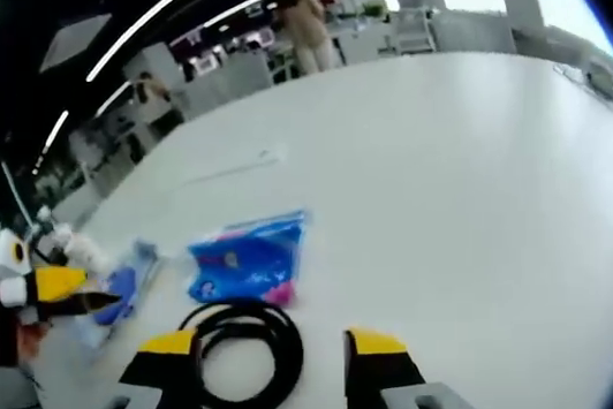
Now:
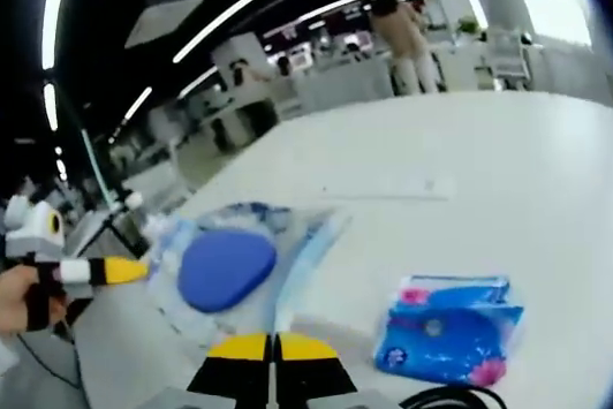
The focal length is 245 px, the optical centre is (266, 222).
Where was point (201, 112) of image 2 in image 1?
[116, 129]
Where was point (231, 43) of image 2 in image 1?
[142, 55]
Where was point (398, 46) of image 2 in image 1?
[297, 38]
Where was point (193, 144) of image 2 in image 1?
[113, 163]
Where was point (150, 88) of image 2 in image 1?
[66, 111]
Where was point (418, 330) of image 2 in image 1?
[221, 263]
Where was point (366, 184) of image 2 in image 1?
[217, 166]
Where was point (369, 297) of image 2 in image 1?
hidden
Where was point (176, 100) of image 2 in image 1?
[93, 120]
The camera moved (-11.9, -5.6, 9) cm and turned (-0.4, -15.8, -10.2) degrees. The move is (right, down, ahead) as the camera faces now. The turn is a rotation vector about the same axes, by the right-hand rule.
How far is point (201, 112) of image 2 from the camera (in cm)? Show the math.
In image 1: (116, 129)
Lens distortion: too large to triangulate
Estimated depth ≈ 437.6 cm
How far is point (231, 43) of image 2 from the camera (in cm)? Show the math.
In image 1: (142, 55)
Lens distortion: too large to triangulate
Estimated depth ≈ 354.4 cm
